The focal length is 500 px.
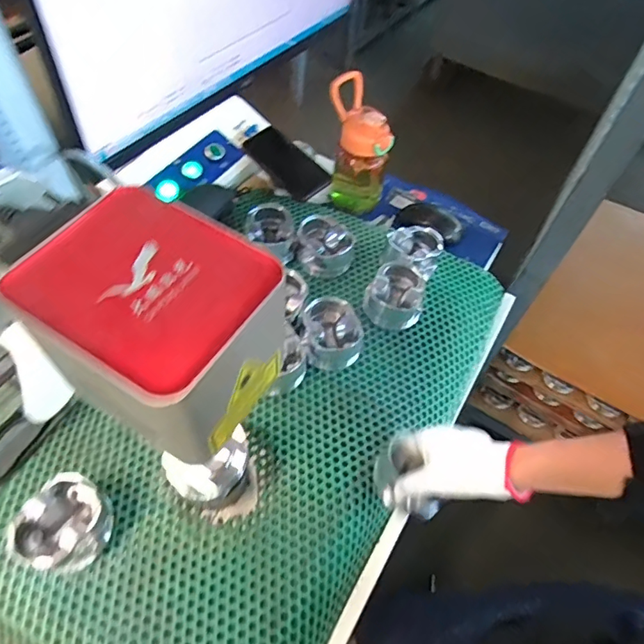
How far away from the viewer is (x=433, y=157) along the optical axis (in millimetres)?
1933

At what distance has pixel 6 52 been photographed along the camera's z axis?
41.7 centimetres

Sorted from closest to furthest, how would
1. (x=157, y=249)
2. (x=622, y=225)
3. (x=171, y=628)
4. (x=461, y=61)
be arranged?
1. (x=157, y=249)
2. (x=171, y=628)
3. (x=622, y=225)
4. (x=461, y=61)

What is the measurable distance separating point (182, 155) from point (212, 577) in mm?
630

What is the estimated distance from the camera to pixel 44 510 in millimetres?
496

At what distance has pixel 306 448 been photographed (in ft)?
1.953

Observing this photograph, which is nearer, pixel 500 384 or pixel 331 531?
pixel 331 531

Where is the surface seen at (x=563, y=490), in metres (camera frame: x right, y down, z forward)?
(0.212, 0.148, 0.434)

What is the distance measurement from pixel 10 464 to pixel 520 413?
1.090 metres

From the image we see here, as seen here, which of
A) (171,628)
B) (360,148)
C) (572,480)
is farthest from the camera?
(360,148)

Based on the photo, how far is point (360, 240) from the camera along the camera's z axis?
2.635 feet

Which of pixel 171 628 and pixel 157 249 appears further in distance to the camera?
pixel 171 628

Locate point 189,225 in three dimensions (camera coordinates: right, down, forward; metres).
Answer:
(-0.073, -0.054, 0.274)

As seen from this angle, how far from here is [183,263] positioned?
0.263 meters

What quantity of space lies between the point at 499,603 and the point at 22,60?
67.2 centimetres

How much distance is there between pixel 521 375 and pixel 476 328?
0.460 metres

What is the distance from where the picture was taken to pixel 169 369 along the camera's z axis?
0.741 ft

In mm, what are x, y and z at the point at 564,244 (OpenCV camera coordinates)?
(412, -132, 840)

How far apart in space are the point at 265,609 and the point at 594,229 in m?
1.252

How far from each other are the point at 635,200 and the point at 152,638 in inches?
93.06

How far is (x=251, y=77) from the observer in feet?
2.114

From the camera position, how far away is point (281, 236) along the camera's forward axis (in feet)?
2.403

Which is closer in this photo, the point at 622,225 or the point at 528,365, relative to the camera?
the point at 528,365
